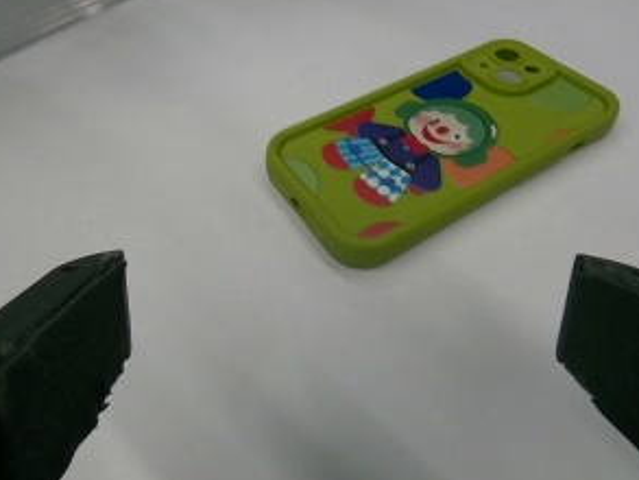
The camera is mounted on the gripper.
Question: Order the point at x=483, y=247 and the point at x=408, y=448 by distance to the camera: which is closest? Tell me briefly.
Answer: I'd say the point at x=408, y=448.

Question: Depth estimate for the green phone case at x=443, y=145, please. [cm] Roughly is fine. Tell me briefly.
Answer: 20 cm.

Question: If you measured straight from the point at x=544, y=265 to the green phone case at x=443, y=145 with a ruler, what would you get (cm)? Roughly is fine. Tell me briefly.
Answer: roughly 6 cm

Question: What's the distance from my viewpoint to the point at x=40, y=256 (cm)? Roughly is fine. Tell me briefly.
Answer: I'd say 19 cm.

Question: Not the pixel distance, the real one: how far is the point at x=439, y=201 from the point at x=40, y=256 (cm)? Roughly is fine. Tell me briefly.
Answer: Approximately 16 cm.

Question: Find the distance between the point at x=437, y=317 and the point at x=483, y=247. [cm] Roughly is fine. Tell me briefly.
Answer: Close to 4 cm.

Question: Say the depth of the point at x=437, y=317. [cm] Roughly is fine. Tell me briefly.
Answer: Estimated at 16 cm.

